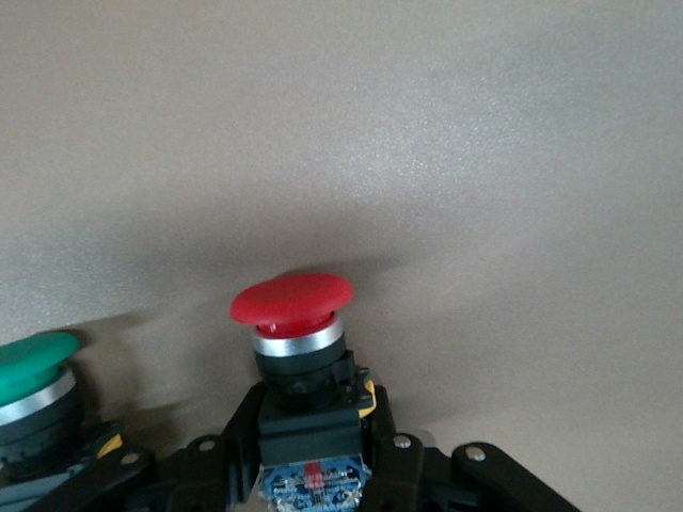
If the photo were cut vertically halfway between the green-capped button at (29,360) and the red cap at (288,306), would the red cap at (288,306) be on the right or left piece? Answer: right
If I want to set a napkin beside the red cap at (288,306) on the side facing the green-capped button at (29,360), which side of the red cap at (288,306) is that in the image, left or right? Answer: left
